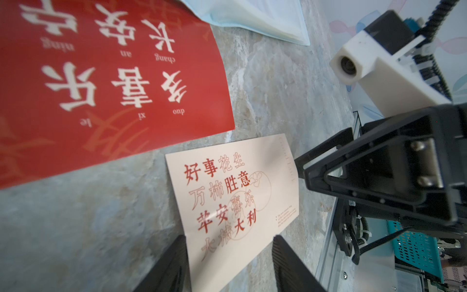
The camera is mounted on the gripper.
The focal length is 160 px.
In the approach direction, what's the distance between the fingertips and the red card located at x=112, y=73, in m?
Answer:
about 0.027 meters
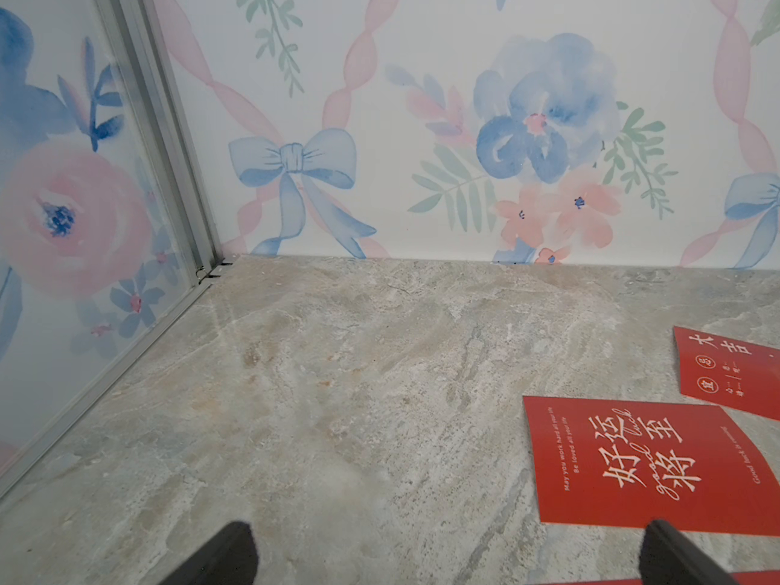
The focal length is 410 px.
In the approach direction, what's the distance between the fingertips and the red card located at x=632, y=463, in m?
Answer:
about 0.116 meters
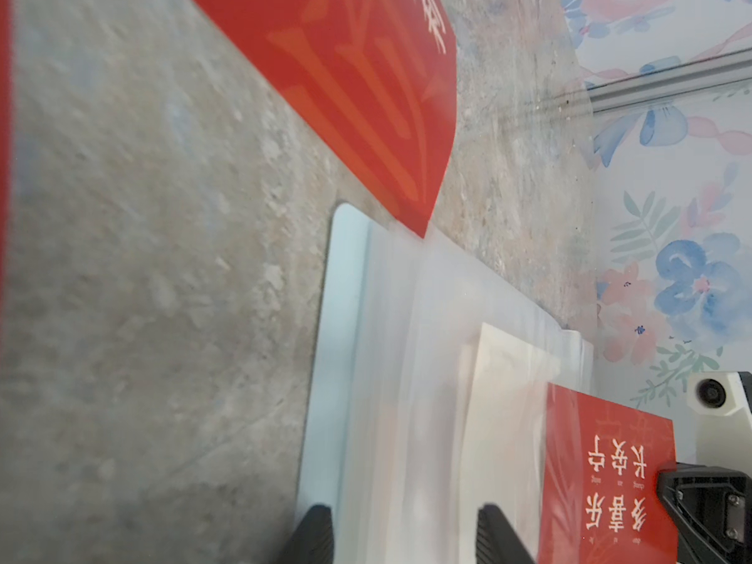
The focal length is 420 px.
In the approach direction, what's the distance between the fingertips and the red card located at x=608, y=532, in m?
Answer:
about 0.100 meters
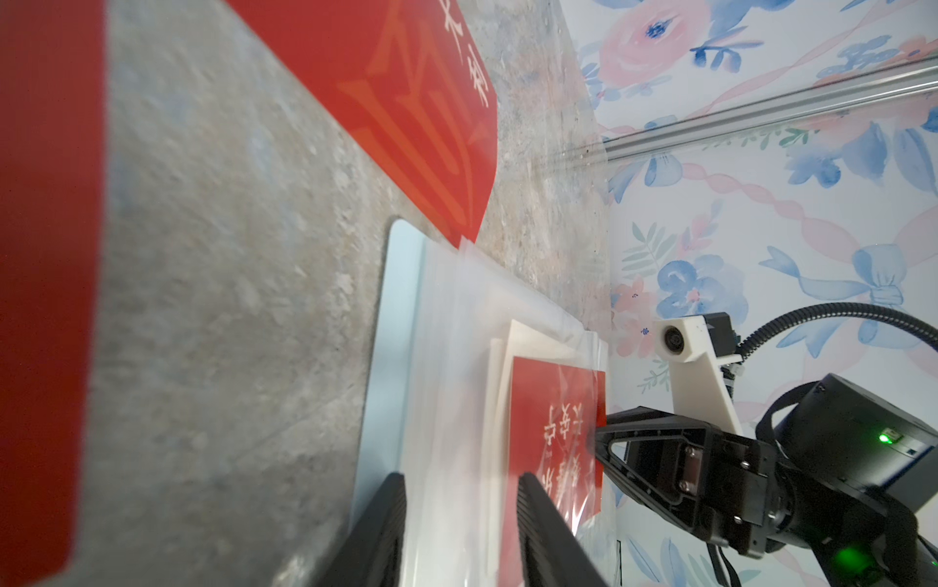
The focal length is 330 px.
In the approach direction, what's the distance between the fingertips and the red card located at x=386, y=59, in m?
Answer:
about 0.052 meters
